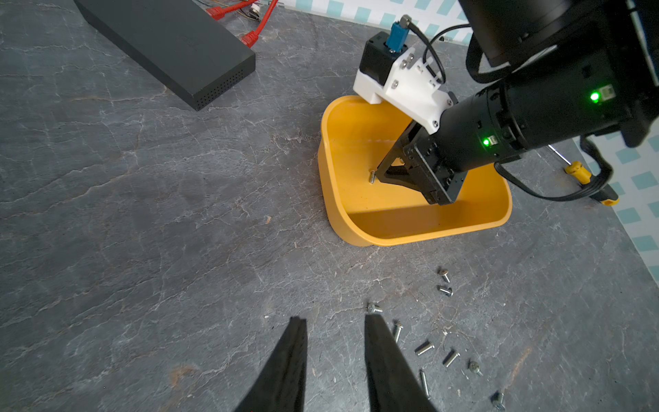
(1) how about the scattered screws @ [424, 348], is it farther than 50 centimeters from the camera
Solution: No.
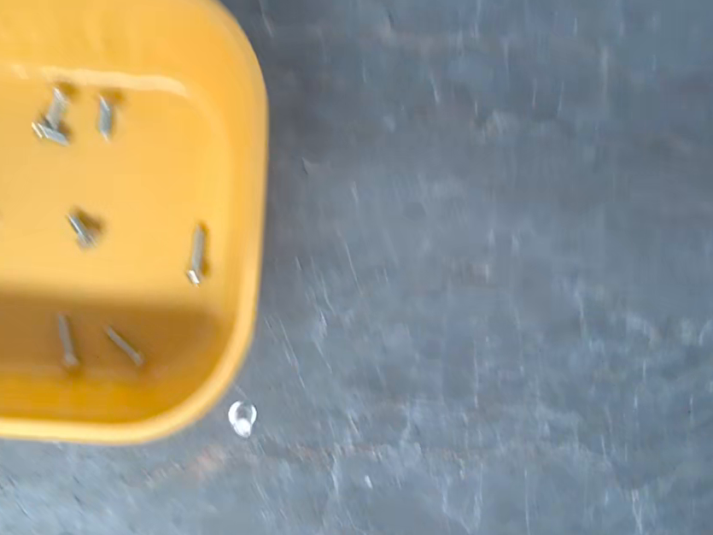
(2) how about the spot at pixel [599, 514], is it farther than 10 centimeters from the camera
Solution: Yes.
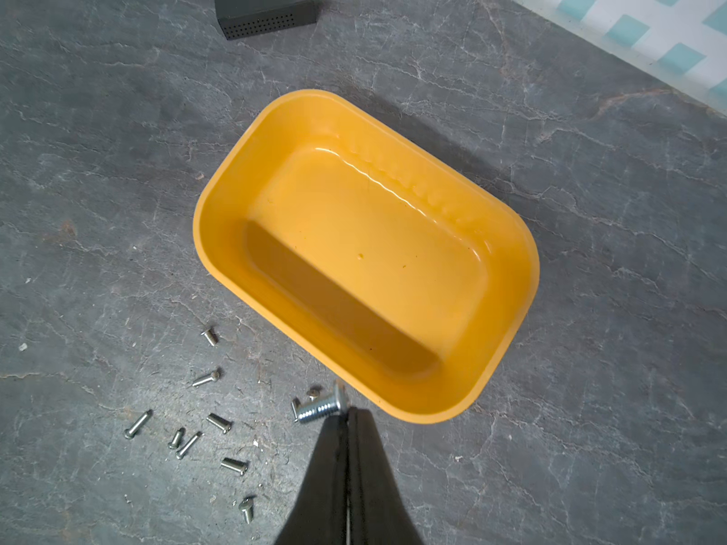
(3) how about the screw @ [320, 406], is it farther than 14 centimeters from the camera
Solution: Yes.
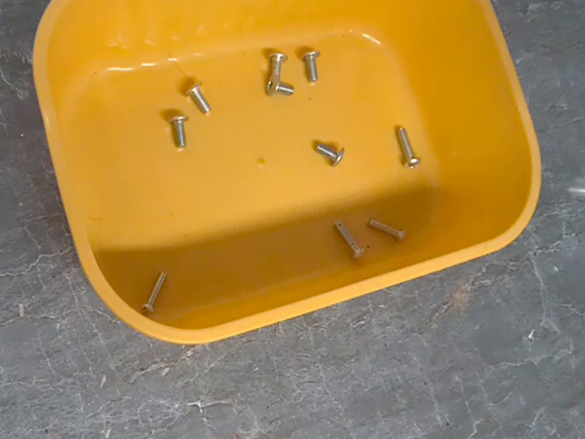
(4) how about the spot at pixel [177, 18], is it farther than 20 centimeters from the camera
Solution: Yes.
